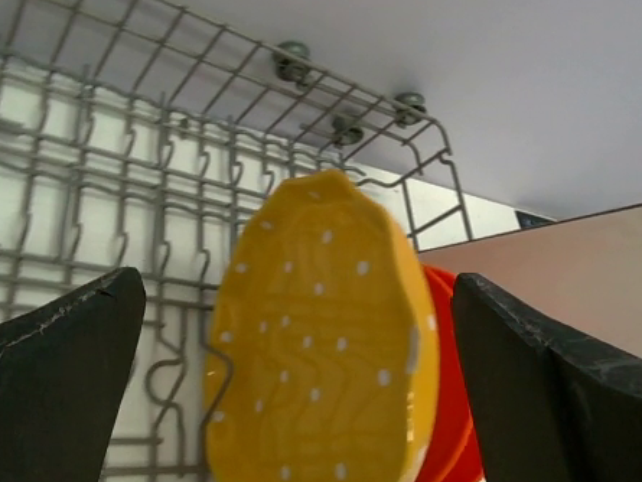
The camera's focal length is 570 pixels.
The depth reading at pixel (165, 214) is 0.395m.
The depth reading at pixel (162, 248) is 0.383m.
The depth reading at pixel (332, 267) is 0.288m.
